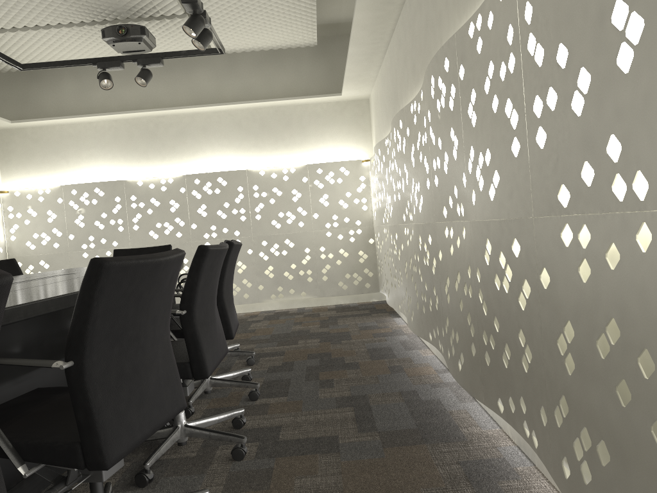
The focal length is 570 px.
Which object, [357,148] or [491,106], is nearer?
[491,106]

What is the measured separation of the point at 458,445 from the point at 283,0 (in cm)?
351

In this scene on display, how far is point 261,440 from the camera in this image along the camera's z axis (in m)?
2.15

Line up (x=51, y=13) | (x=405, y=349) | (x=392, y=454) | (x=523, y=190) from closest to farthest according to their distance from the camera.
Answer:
(x=523, y=190) < (x=392, y=454) < (x=405, y=349) < (x=51, y=13)

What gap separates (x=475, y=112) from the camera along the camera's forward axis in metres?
1.81

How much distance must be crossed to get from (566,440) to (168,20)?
4.24 meters

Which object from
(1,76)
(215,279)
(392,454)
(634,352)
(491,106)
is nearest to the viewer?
(634,352)

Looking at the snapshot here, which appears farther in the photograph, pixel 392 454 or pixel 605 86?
pixel 392 454

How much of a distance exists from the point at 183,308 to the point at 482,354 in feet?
3.39

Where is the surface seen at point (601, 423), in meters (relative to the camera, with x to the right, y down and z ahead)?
(0.53, 0.35, 1.11)

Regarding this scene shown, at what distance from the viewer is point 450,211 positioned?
2356 millimetres

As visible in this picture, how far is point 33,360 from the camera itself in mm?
1176

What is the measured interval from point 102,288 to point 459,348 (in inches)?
58.9

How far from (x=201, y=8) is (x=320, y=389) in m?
2.12

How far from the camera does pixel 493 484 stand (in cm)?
163

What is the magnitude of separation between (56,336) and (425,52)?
6.84 feet

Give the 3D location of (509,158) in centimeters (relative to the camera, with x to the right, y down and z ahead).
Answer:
(48, -23, 151)

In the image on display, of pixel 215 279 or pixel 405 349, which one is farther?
pixel 405 349

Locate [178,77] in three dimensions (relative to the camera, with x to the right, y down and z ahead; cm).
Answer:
(-149, -167, 563)

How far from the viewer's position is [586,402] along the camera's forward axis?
3.87 feet

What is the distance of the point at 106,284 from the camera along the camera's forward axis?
1.19 metres

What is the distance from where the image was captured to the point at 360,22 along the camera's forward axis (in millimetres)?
3518

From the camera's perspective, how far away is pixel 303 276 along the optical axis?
557cm
